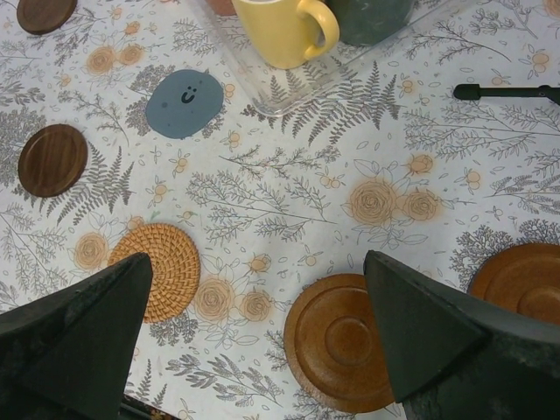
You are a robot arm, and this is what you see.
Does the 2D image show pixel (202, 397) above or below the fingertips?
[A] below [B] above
A
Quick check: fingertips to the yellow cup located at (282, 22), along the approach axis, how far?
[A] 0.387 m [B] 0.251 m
B
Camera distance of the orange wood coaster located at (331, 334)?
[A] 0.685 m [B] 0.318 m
B
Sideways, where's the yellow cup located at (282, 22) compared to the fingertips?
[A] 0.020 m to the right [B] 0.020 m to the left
A
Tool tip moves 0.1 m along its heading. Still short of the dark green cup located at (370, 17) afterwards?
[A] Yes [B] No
A
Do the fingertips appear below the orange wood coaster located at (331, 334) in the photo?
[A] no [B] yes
A
